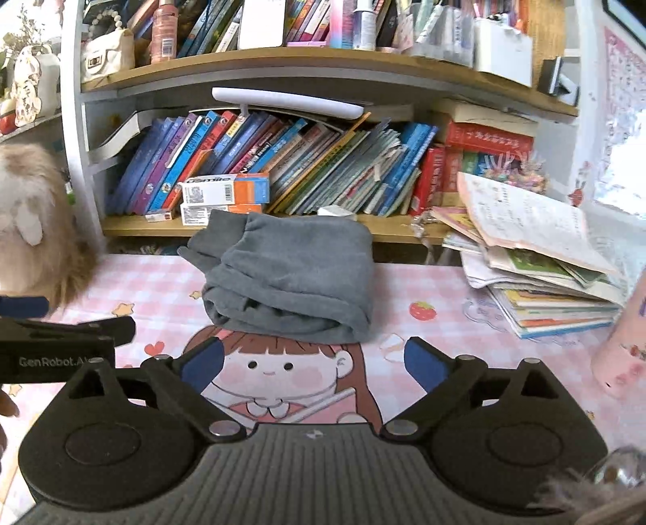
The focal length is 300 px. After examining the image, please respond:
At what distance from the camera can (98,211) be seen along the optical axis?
1.621 ft

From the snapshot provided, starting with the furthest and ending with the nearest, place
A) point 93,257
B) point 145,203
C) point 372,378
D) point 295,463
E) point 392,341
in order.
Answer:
point 145,203 > point 93,257 > point 392,341 > point 372,378 > point 295,463

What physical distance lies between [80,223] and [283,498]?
0.617m

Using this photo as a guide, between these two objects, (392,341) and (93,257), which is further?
(93,257)

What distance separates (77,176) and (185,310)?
349 mm

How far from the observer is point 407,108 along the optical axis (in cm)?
50.0

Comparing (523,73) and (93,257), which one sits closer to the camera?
(523,73)

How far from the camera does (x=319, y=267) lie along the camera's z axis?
0.342 meters

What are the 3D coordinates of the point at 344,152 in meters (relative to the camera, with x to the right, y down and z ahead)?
(0.056, -0.198, 0.487)

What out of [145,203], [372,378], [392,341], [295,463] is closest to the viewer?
[295,463]

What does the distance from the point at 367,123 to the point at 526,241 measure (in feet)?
1.117

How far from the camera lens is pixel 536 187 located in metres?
0.444

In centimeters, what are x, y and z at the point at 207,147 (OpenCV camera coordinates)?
(-18.4, -21.5, 48.3)

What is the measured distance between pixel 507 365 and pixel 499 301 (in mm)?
121

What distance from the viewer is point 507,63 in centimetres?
30.8

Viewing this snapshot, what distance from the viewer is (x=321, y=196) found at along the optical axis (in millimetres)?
520

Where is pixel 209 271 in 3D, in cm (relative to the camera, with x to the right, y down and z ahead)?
(-11.3, 0.3, 32.0)

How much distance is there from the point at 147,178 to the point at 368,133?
0.421 meters

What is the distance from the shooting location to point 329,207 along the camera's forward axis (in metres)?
0.502

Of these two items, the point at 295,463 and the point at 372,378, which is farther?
the point at 372,378

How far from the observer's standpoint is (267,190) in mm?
470

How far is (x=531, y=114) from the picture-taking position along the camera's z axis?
42.3 cm

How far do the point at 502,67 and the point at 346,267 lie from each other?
0.398 m
